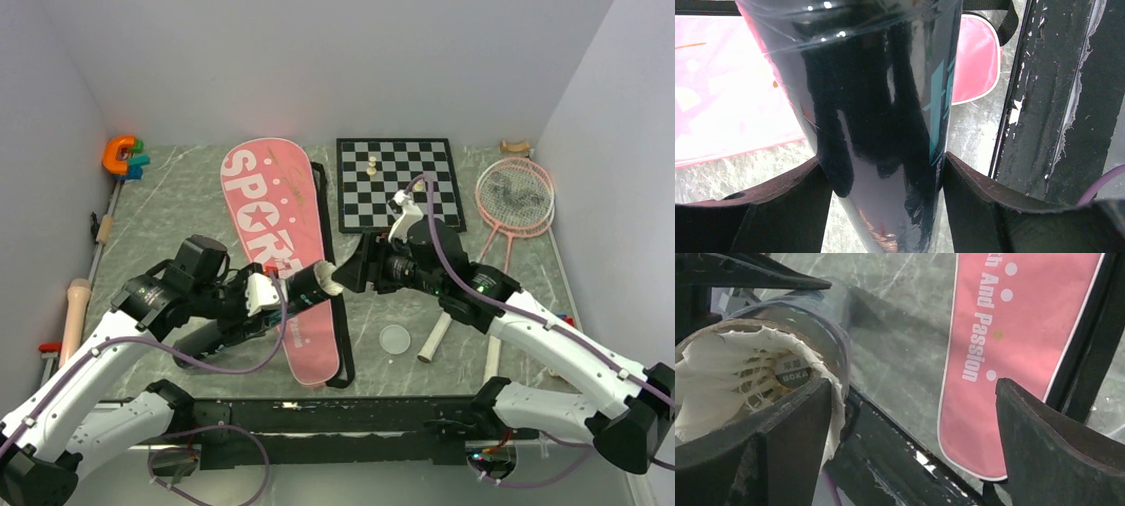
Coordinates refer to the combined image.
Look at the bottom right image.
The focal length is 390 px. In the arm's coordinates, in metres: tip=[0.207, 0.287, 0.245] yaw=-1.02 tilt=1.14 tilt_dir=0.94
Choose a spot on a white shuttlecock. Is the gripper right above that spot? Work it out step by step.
White shuttlecock: at (737, 377)
Where the gripper would land: (1095, 385)
Gap right in the image ≈ -0.054 m
Gap up in the image ≈ 0.002 m
Image right, in the arm's axes = (cos(yaw), sin(yaw)) = (cos(-1.02), sin(-1.02)) = (0.523, -0.852)
Image up, in the arm's axes = (-sin(yaw), cos(yaw)) = (0.852, 0.523)
Move = gap right × image right + gap up × image up = -0.054 × (0.523, -0.852) + 0.002 × (0.852, 0.523) = (-0.027, 0.047) m
New position = tip + move = (0.207, 0.287) + (-0.027, 0.047) = (0.180, 0.334) m
Distance to move = √((-0.027)² + 0.047²) = 0.054 m
Lined up (within 0.02 m)? 0.054 ≥ 0.02, so no
